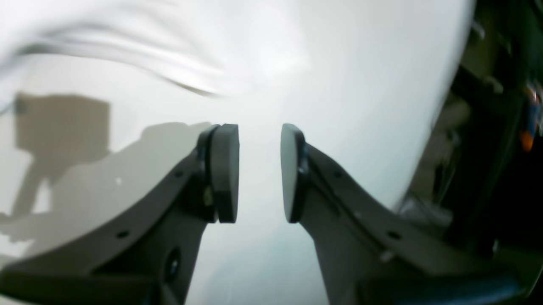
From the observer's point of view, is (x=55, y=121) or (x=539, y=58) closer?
(x=55, y=121)

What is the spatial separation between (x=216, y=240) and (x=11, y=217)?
14.8 centimetres

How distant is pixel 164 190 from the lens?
0.07m

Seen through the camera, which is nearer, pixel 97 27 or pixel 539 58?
pixel 97 27

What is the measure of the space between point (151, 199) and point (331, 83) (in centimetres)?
22.9

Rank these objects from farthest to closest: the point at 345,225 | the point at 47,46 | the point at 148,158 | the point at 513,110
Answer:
the point at 513,110
the point at 148,158
the point at 47,46
the point at 345,225

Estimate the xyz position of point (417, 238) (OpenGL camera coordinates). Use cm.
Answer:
(3.5, -2.1, -5.5)

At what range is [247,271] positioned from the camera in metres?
0.27

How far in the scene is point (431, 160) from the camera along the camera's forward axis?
39.8 centimetres

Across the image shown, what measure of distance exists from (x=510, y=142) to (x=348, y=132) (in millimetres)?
266

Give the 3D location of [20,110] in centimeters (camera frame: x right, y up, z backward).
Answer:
(-14.2, 2.4, -12.8)

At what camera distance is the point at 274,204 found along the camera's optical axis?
26.1 centimetres

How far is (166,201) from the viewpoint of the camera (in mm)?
69

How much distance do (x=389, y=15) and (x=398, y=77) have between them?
0.259ft

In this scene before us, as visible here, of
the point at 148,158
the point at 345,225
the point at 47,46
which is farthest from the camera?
the point at 148,158

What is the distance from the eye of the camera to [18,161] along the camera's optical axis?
13.4cm

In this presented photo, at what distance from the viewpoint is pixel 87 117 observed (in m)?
0.15

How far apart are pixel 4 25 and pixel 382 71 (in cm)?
32.7

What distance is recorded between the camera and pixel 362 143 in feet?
1.02

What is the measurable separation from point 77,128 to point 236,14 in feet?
0.45

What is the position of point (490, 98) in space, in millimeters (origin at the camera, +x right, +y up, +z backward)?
(346, 87, -364)

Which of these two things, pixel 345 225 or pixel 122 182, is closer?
pixel 345 225

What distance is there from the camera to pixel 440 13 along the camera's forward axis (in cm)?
31.9
